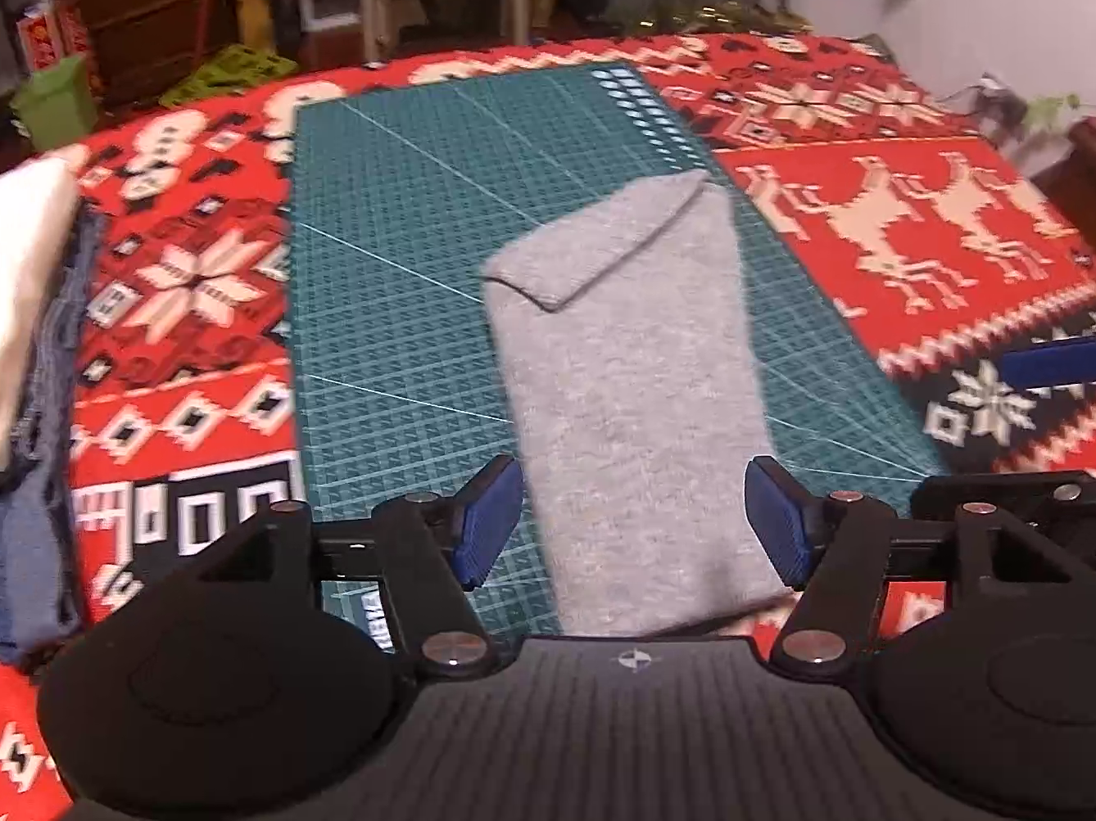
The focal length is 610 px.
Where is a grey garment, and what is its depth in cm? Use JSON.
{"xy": [616, 309], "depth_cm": 27.5}
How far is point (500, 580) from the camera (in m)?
0.226
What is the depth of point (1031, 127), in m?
1.094
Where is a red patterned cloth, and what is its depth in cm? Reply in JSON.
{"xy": [944, 261], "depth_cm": 40.0}
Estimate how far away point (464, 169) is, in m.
0.390
